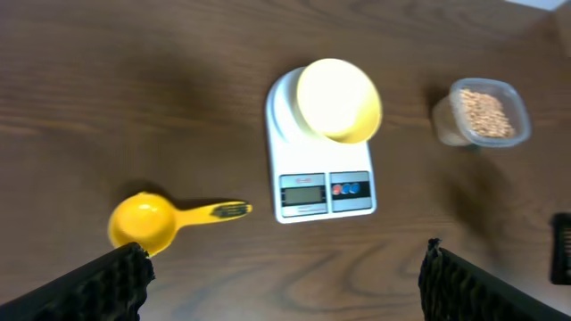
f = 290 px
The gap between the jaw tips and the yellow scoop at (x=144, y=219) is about 26.9 centimetres.
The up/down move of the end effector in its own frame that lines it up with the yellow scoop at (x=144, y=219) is 12.3 centimetres down.
